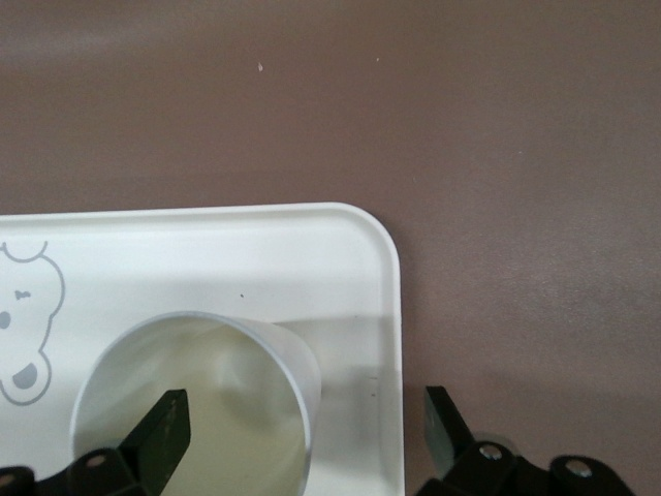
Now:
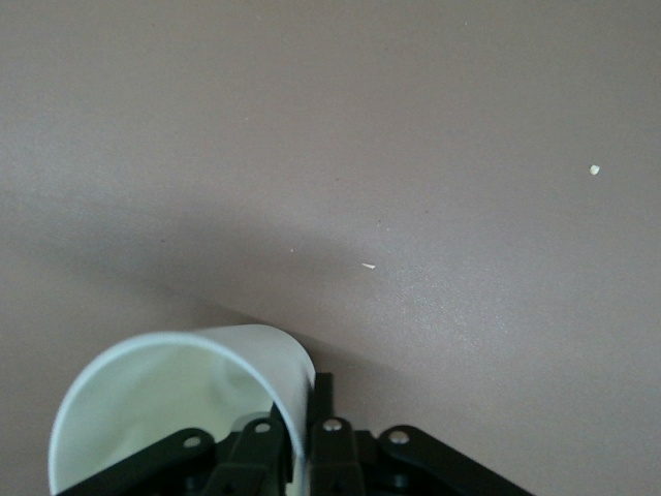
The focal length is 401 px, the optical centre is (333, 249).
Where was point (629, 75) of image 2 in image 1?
out of view
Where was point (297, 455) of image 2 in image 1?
moved
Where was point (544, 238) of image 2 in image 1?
out of view
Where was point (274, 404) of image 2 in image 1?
on the gripper
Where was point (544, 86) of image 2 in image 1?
out of view
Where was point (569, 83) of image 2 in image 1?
out of view
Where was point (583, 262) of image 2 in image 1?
out of view
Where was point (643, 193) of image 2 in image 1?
out of view
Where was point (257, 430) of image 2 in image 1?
on the gripper
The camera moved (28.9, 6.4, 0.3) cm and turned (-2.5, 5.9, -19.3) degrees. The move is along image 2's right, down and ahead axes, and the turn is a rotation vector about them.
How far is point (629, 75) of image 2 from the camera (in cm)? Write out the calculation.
Match in image 1: out of view, so can't triangulate
Estimated depth ≈ 20.7 cm
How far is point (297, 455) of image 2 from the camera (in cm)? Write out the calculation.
Match in image 1: it moved, so can't triangulate
Estimated depth ≈ 11.6 cm
